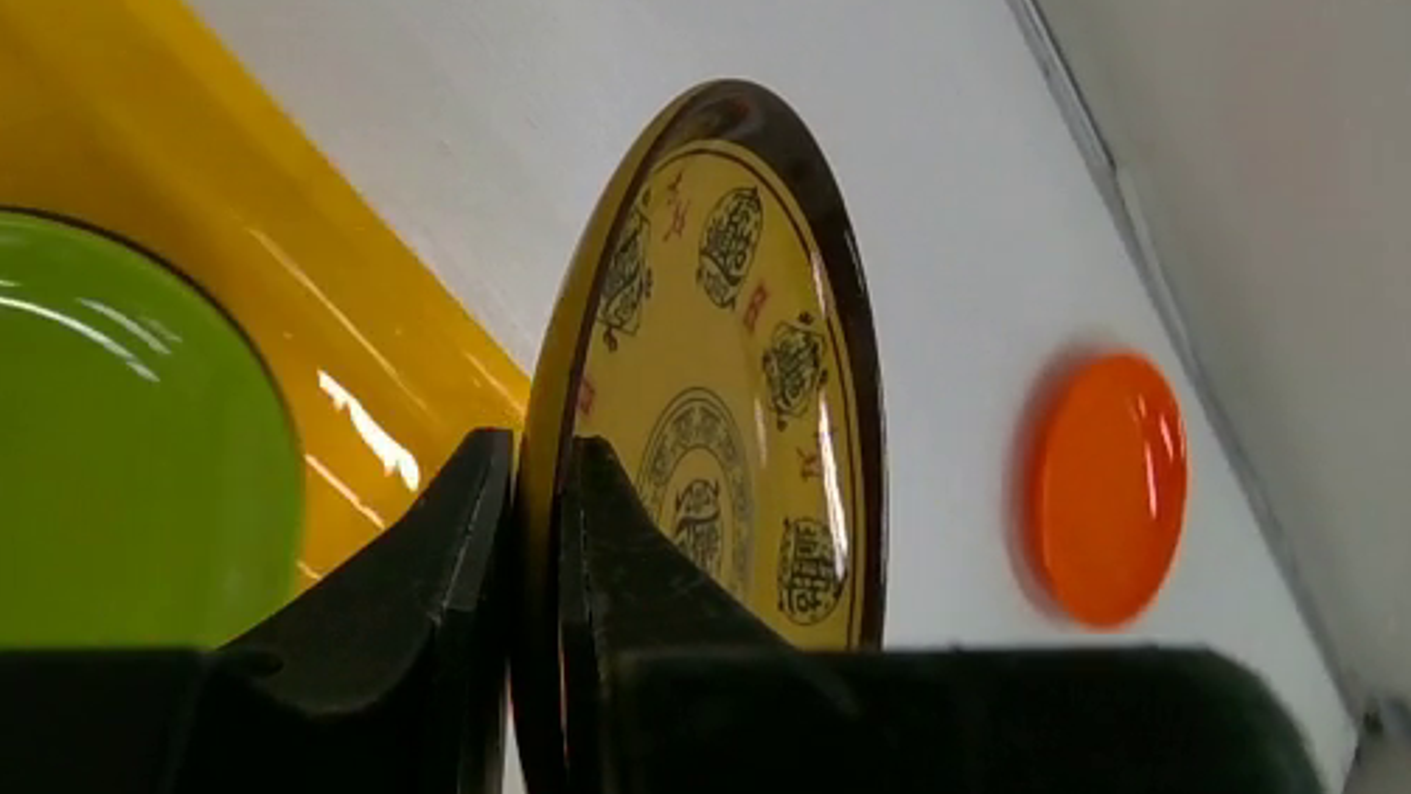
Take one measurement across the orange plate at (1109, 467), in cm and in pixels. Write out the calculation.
Real span ≈ 14.6 cm
Edge pixels: (1106, 357), (1106, 627)
Span in the image = 627 - 357 = 270 px
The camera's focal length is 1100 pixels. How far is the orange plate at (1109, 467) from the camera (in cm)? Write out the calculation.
Distance from the camera = focal length · real span / span in the image = 1100 · 14.6 / 270 = 59.5 cm
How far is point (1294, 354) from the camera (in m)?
0.652
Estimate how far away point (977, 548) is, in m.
0.539
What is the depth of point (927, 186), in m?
0.509
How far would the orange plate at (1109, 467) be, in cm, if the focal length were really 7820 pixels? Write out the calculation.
Distance from the camera = focal length · real span / span in the image = 7820 · 14.6 / 270 = 422.9 cm
